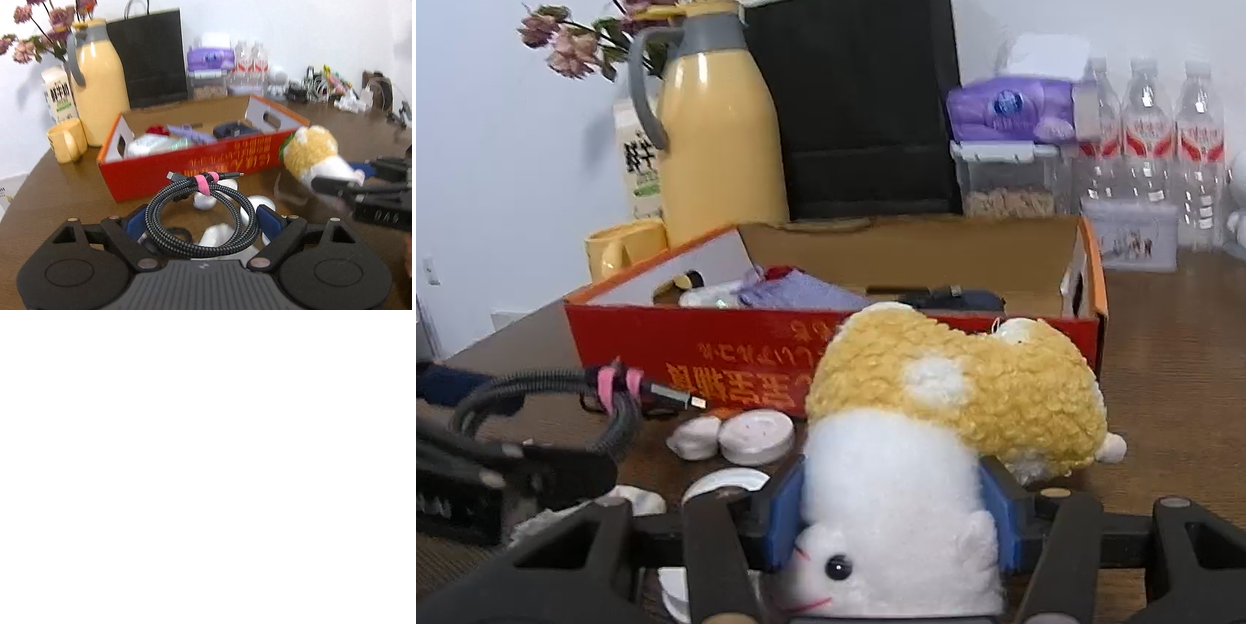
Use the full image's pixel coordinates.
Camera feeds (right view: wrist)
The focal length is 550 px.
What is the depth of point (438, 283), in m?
1.229
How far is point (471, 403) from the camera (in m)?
0.187
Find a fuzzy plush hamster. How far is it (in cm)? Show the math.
Location: (936, 440)
Opposite edges: (802, 513), (988, 513)
Span in pixels = 988 - 802 = 186 px
Real span ≈ 4.0 cm
Distance = focal length · real span / span in pixels = 550 · 4.0 / 186 = 11.8 cm
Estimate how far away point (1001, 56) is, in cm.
55.2
